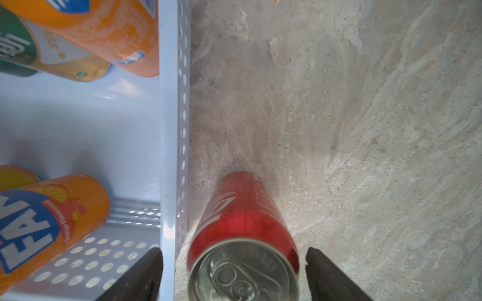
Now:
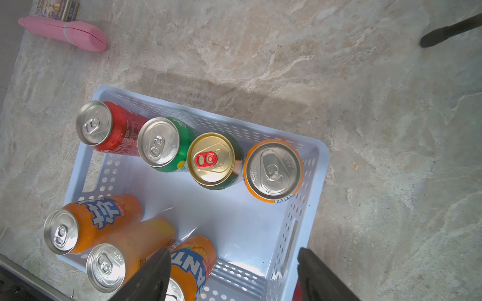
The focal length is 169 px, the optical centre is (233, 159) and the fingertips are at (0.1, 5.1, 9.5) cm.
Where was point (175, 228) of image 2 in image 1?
[38, 176]
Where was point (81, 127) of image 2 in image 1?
out of view
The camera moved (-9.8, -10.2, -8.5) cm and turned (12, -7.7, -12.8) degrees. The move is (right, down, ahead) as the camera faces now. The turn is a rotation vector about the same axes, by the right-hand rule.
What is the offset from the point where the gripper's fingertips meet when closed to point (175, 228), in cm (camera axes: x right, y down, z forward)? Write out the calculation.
Same point in image 1: (38, 176)
Lens distortion: small
Corrected for the turn = (38, 176) rotated by (-12, 7.7, 12.8) degrees = (79, 171)
Parallax in x = 79 − 175 = -96 px
Pixels from centre = 79 − 233 = -154 px
Depth = (focal length × move right − pixels from centre × move ahead) / parallax = (169 × (-9.8) − (-154) × (-8.5)) / (-96) = (-1656.2 − 1309) / (-96) = -2965.2 / (-96) = 30.9 cm
Right of the camera ≈ -10.5 cm
Down from the camera ≈ 11.7 cm
Offset = (right, down, depth) − fingertips = (-10.5, 11.7, 30.9) − (0.1, 5.1, 9.5) = (-10.6, 6.6, 21.4) cm
Between the fingers? no
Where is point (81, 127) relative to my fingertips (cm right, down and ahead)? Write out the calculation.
Same point in image 1: out of view, so can't triangulate
Estimated depth ≈ 22.4 cm
Right of the camera ≈ -20.1 cm
Down from the camera ≈ -4.0 cm
Offset = (right, down, depth) − fingertips = (-20.1, -4.0, 22.4) − (0.1, 5.1, 9.5) = (-20.2, -9.1, 12.9) cm
Between the fingers? no
